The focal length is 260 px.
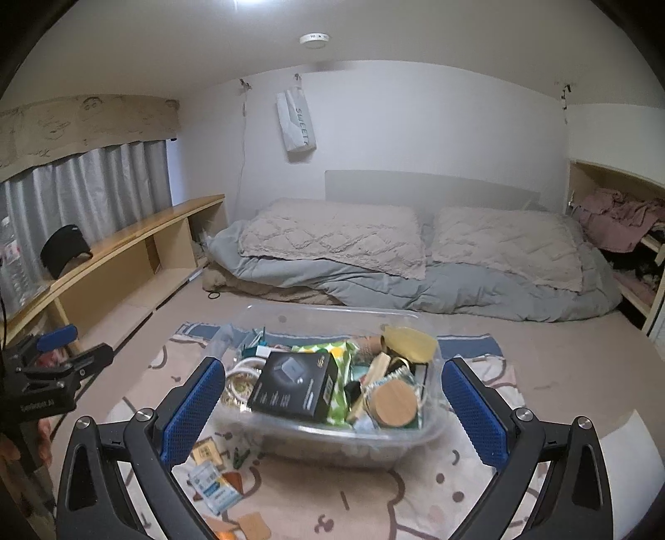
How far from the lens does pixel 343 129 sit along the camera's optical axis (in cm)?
103.1

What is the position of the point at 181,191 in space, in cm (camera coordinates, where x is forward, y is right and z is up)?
(123.8, -89.9, 55.2)

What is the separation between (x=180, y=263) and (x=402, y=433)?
1180 mm

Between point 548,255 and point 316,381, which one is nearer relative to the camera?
point 316,381

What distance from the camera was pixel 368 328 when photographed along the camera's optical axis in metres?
0.485

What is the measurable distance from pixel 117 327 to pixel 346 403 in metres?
0.852

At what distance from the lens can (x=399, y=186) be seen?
44.35 inches

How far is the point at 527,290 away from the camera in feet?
2.436

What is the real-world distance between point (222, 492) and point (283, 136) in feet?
4.342

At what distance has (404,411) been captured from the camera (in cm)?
30.6

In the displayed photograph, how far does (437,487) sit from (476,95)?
145.9 centimetres

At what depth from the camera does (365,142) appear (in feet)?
3.450

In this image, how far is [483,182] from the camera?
104.6 centimetres

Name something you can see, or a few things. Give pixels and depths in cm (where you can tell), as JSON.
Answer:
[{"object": "black box", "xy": [295, 386], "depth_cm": 30.9}, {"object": "blue-white sachet", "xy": [215, 487], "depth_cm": 30.5}, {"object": "green clip", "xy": [237, 457], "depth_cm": 38.6}, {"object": "bear-print blanket", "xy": [416, 498], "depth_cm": 30.4}, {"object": "clear plastic bin", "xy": [265, 444]}, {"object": "bamboo lid", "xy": [395, 408], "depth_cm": 30.6}]

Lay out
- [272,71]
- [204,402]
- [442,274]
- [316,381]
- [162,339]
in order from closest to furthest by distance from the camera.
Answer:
[204,402] → [316,381] → [162,339] → [442,274] → [272,71]

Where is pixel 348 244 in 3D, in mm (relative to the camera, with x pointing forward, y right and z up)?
(863, 46, 140)

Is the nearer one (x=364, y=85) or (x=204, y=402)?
(x=204, y=402)

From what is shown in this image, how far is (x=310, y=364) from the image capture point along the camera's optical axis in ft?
1.101
